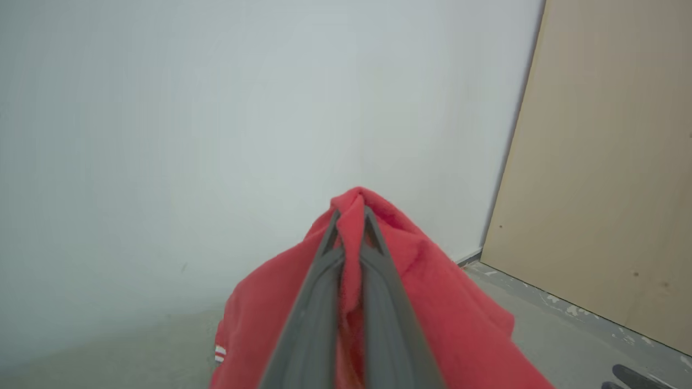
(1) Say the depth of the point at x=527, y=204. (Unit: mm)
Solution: 1012 millimeters
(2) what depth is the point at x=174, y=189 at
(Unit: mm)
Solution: 437 millimeters
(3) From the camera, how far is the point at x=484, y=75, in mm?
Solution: 885 millimeters
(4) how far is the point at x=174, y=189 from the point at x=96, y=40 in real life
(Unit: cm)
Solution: 22.2 centimeters
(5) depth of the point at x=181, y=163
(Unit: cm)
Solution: 43.4 centimeters
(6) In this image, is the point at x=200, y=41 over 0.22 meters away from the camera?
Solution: yes
